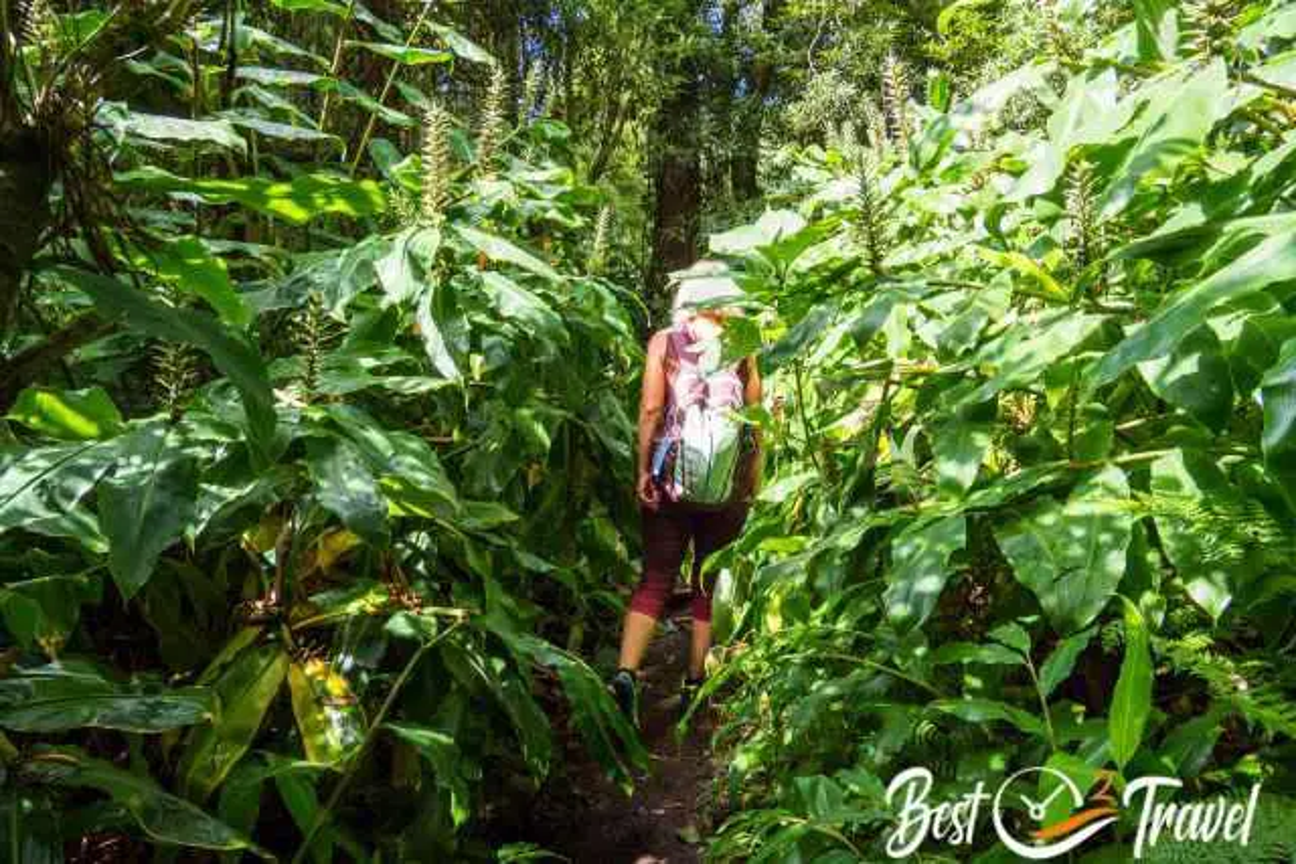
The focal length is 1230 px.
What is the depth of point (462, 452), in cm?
359.3
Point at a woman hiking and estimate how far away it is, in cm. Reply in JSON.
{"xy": [689, 468], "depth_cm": 403.2}
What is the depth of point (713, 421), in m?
4.038
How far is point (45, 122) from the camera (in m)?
1.990
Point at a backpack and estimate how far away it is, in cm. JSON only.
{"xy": [699, 421], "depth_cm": 404.4}
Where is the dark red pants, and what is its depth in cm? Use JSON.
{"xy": [673, 549], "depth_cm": 420.3}
